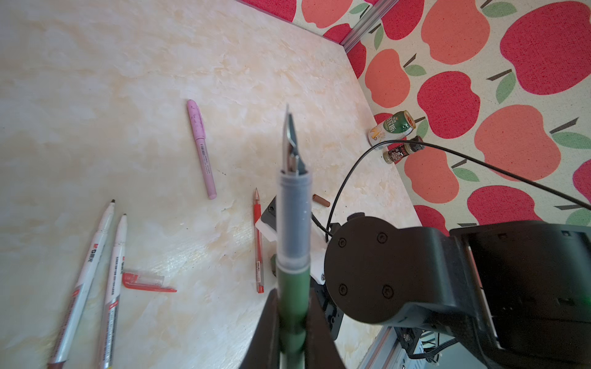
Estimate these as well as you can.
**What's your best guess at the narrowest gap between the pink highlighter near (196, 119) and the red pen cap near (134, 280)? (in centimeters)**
9.7 centimeters

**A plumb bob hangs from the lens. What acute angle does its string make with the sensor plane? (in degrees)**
46 degrees

